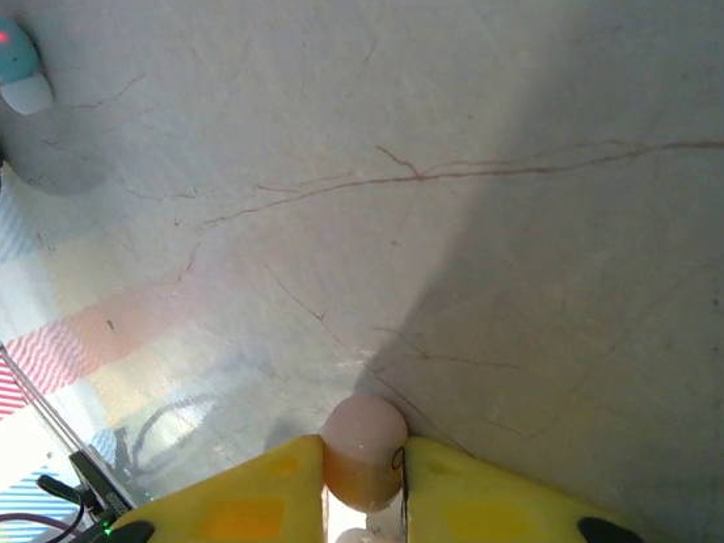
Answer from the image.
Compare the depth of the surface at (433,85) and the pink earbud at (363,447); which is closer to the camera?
The surface at (433,85).
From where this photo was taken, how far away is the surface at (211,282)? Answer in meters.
0.123 meters.
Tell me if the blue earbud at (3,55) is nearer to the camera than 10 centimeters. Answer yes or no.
No.
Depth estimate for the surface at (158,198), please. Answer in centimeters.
12.6 centimeters.
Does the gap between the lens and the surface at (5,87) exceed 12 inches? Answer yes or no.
No.
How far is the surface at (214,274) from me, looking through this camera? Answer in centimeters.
12.1 centimeters.
